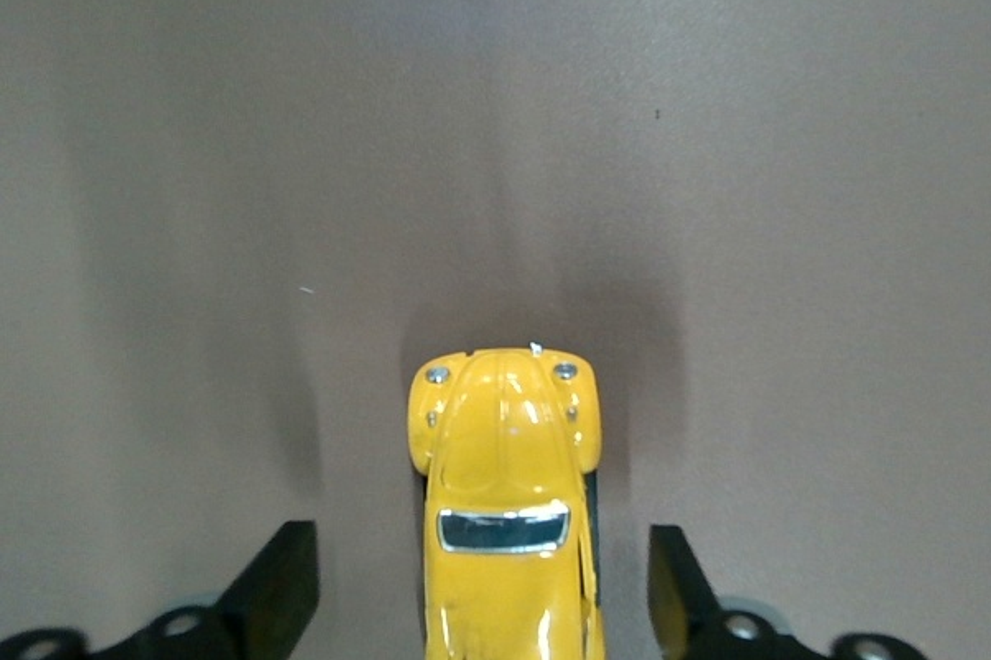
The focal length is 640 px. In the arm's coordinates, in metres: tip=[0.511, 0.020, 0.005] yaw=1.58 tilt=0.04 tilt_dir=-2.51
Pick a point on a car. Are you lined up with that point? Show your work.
Car: at (504, 524)
Spot straight below the gripper: (488, 543)
Offset right in the image ≈ 0.006 m
Offset up in the image ≈ 0.016 m
Image right, in the arm's axes = (cos(yaw), sin(yaw)) = (cos(1.58), sin(1.58)) = (-0.009, 1.000)
Image up, in the arm's axes = (-sin(yaw), cos(yaw)) = (-1.000, -0.009)
Move = offset right * image right + offset up * image up = 0.006 * (-0.009, 1.000) + 0.016 * (-1.000, -0.009) = (-0.016, 0.006) m
Goal = tip + move = (0.511, 0.020) + (-0.016, 0.006) = (0.495, 0.026) m
Distance to move = sqrt((-0.016)^2 + 0.006^2) = 0.017 m
Lined up (within 0.02 m)? 0.017 < 0.02, so yes
